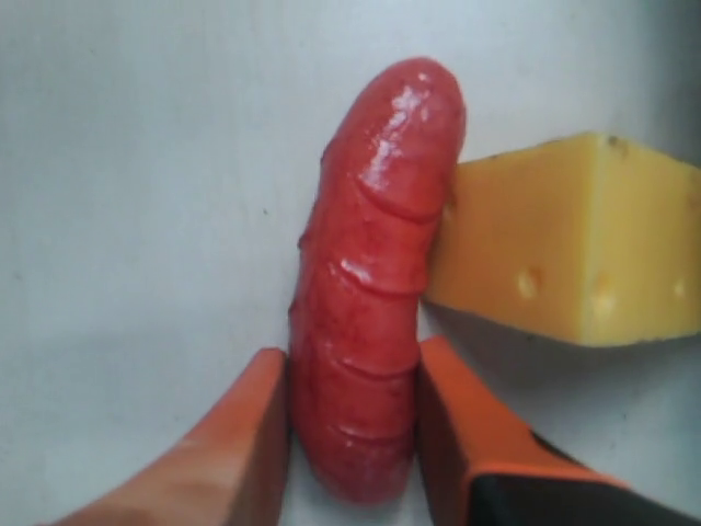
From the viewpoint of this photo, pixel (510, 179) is 4.0 inches away.
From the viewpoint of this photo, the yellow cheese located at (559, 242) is 3.6 inches away.
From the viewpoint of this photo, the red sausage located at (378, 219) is 4.1 inches away.
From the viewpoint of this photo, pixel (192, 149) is 5.2 inches away.
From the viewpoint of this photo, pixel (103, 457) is 5.1 inches away.
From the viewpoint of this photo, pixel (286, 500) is 2.5 inches away.
